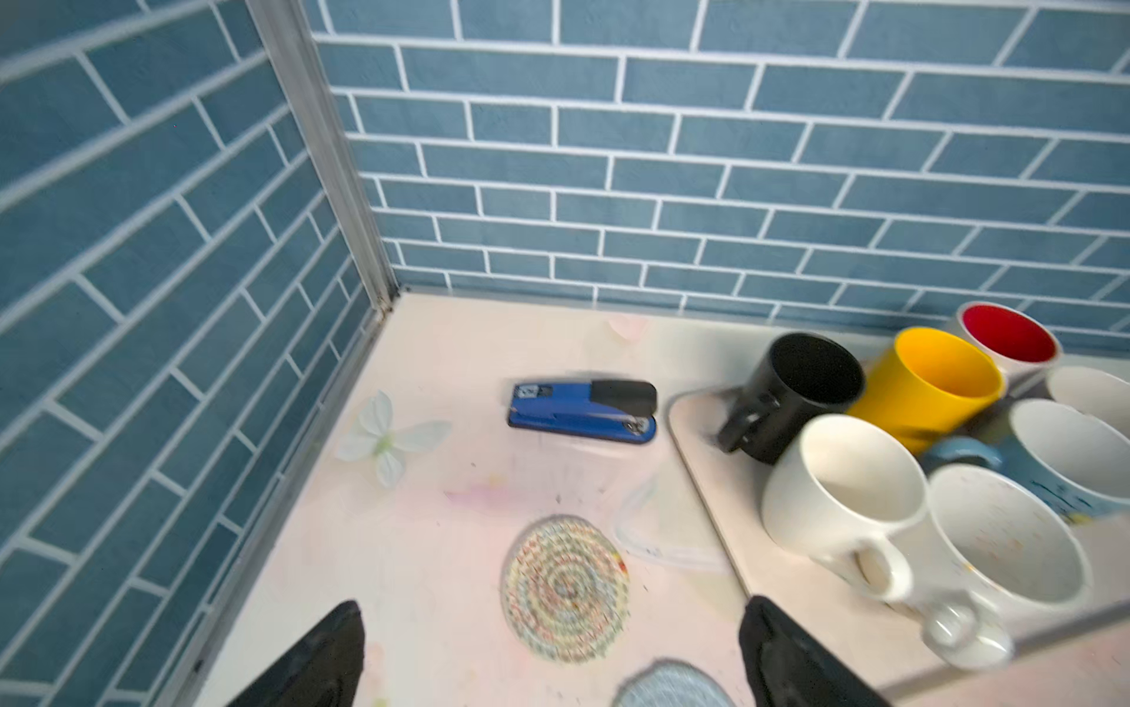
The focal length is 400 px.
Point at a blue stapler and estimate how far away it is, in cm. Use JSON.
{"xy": [584, 413], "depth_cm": 39.9}
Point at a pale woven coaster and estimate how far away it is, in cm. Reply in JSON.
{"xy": [566, 591], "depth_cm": 33.3}
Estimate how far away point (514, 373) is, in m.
0.479
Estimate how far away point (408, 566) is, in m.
0.342
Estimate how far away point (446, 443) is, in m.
0.415
